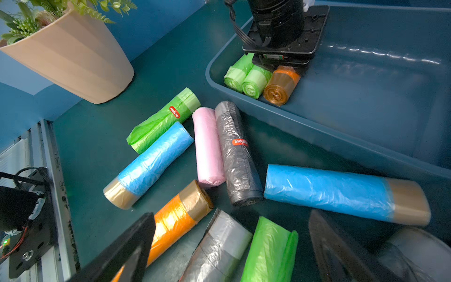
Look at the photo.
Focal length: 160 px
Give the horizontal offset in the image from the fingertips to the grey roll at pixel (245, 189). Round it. In the left-right direction, the grey roll at pixel (245, 189) is displaced from the claw by 0.02 meters right.
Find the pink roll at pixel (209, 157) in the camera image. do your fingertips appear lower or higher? In the camera image, the fingertips appear lower than the pink roll at pixel (209, 157).
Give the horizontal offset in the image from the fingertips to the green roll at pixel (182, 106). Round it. In the left-right direction, the green roll at pixel (182, 106) is displaced from the claw by 0.09 meters left.
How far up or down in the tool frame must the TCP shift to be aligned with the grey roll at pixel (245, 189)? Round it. The up/down offset of the grey roll at pixel (245, 189) from the tool axis, in the gripper frame, is 0.06 meters down.
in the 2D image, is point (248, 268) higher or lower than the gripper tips In the 2D image, point (248, 268) appears lower than the gripper tips.
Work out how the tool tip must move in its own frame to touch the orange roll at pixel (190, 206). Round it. The fingertips will meet the orange roll at pixel (190, 206) after a gripper-frame move of 0.05 meters left, 0.08 meters down and 0.08 meters forward.
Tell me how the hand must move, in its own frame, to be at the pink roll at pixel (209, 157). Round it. Measured from the fingertips in the tool frame, the pink roll at pixel (209, 157) lies 0.03 meters left, 0.05 meters down and 0.14 meters forward.
